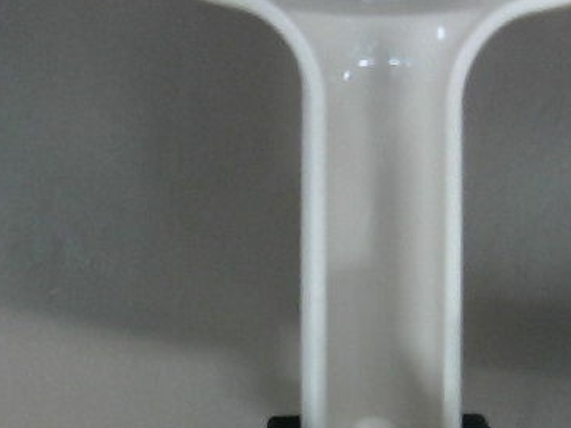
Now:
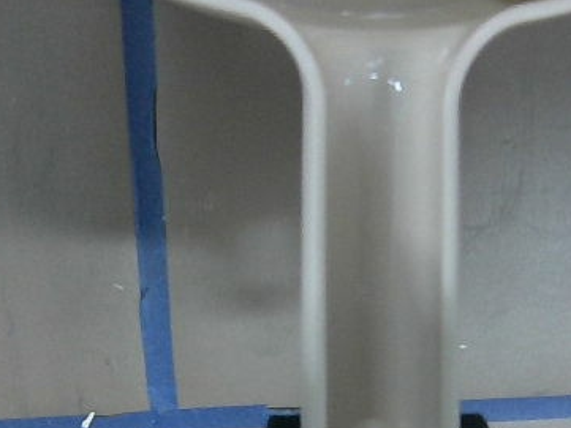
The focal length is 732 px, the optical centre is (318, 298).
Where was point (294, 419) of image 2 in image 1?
on the gripper
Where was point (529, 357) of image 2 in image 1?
out of view
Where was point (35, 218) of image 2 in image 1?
out of view
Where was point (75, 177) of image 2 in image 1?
out of view
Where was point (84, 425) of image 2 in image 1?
out of view
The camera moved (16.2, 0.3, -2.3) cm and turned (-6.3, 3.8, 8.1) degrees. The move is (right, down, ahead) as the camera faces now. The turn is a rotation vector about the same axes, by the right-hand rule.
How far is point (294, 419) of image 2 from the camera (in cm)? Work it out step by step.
Match in image 1: it moves with the camera, so can't triangulate
Estimated depth ~ 15.0 cm
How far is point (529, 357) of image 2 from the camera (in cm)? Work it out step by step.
Match in image 1: out of view, so can't triangulate
Estimated depth ~ 28.1 cm
